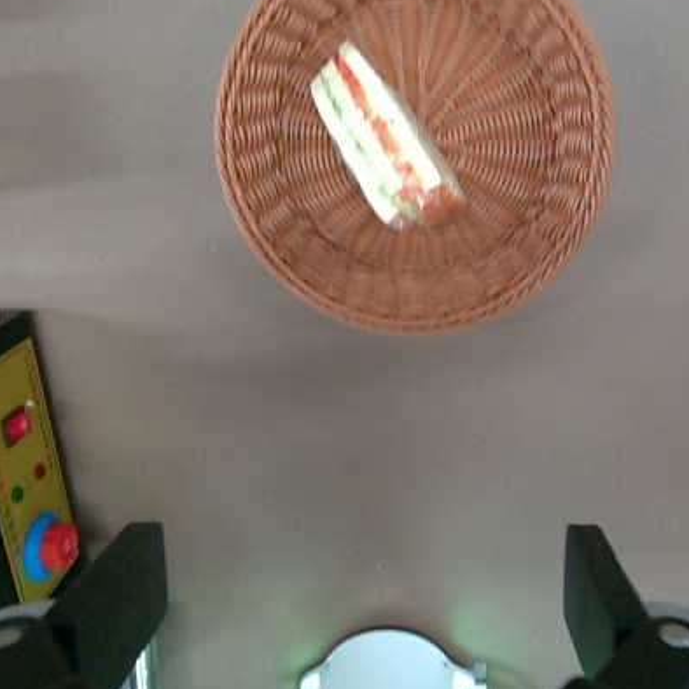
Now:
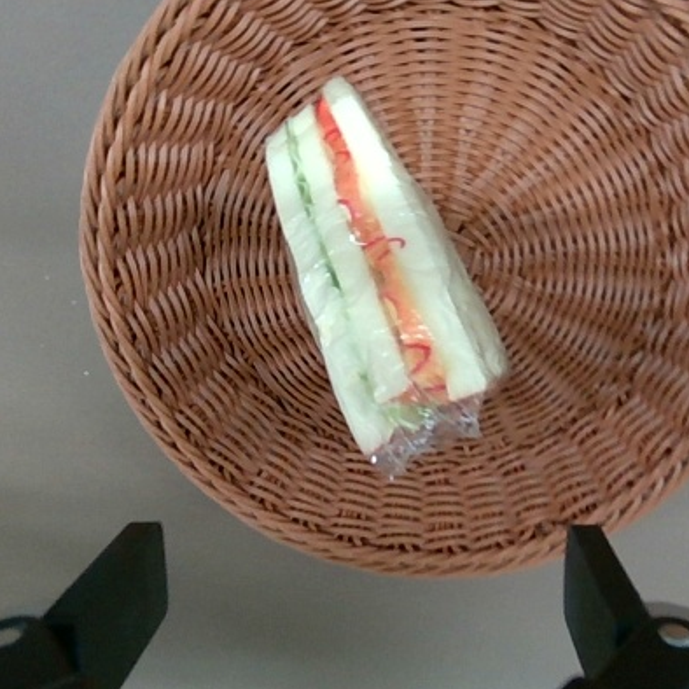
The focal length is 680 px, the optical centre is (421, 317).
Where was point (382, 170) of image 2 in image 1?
[377, 88]
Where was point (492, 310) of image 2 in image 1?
[452, 167]
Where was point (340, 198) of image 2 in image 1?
[356, 105]
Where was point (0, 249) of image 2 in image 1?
[157, 174]
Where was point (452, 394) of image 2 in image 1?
[424, 187]
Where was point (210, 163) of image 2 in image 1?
[278, 103]
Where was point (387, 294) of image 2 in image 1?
[388, 148]
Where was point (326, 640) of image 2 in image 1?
[380, 408]
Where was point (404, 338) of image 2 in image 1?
[398, 165]
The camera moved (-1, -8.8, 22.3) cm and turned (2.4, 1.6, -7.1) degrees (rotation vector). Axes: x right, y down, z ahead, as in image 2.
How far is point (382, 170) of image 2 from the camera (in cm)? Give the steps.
Match in image 1: (377, 88)
Lens distortion: small
Corrected for the turn = (377, 88) rotated by (-2.4, -1.6, 7.1) degrees = (385, 114)
Disparity in y = 114 - 170 = -56 px
Pixels from centre = 114 - 317 = -203 px
Depth = (focal length * move down - pixels from centre * move ahead) / disparity = (680 * (-8.8) - (-203) * 22.3) / (-56) = (-5984 - (-4526.9)) / (-56) = -1457.1 / (-56) = 26.0 cm
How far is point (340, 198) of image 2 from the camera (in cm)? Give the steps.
Match in image 1: (356, 105)
Lens distortion: small
Corrected for the turn = (356, 105) rotated by (-2.4, -1.6, 7.1) degrees = (362, 128)
Disparity in y = 128 - 198 = -70 px
Pixels from centre = 128 - 317 = -189 px
Depth = (focal length * move down - pixels from centre * move ahead) / disparity = (680 * (-8.8) - (-189) * 22.3) / (-70) = (-5984 - (-4214.7)) / (-70) = -1769.3 / (-70) = 25.3 cm
